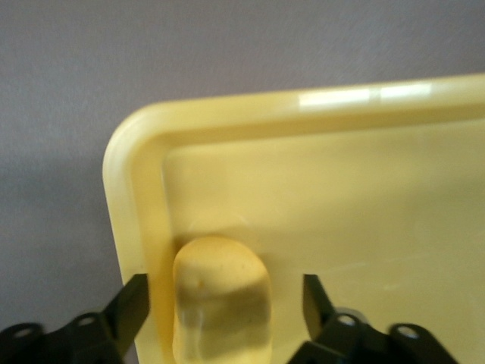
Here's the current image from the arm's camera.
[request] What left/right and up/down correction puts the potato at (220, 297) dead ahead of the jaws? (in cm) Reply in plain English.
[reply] 0.3 cm to the left and 0.1 cm down in the gripper's own frame.
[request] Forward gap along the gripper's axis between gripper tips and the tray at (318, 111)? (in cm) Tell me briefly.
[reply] Still 0.8 cm.
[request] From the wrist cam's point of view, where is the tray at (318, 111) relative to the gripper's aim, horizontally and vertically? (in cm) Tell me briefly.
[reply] Roughly 5.1 cm to the right and 10.3 cm up.
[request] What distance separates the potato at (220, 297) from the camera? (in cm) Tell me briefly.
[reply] Maybe 16.5 cm.
